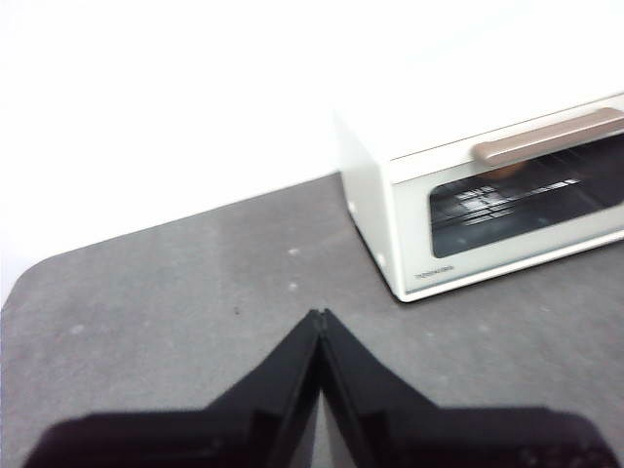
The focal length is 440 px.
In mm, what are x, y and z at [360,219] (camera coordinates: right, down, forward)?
(52, -19, 565)

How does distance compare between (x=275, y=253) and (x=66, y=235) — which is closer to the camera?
(x=275, y=253)

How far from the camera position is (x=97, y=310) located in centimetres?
61.6

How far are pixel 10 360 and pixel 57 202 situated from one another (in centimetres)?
25.7

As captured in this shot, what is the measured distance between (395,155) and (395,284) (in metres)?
0.154

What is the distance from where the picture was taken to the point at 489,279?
1.694 feet

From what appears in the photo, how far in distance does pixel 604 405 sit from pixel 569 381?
3.1 cm

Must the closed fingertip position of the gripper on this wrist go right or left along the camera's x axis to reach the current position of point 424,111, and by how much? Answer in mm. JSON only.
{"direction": "right", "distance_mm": 101}

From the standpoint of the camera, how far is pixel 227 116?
0.704 metres

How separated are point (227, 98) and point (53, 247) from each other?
0.387 meters

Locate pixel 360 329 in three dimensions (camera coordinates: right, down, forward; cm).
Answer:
(4.6, 10.6, 49.5)

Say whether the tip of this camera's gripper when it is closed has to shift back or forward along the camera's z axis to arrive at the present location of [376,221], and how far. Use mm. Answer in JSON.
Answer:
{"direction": "forward", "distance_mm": 349}

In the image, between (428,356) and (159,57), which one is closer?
(428,356)

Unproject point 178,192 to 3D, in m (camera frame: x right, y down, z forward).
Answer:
(-0.238, -0.072, 0.754)

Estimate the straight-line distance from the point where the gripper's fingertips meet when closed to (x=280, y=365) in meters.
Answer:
0.030

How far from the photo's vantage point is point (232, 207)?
0.778 metres

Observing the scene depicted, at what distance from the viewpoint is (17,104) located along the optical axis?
629mm

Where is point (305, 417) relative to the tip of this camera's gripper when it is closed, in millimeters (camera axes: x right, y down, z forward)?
(-4, 11, -25)

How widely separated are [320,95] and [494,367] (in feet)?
1.604

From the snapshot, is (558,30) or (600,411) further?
(558,30)

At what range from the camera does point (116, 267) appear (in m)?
0.695

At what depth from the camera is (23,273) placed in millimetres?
737

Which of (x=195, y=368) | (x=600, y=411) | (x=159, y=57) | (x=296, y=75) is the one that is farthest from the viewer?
(x=296, y=75)

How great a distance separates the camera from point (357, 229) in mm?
649

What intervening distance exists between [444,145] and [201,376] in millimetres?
346

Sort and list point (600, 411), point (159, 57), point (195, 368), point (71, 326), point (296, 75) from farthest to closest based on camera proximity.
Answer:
point (296, 75)
point (159, 57)
point (71, 326)
point (195, 368)
point (600, 411)

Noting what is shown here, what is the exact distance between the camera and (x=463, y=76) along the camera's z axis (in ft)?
1.585
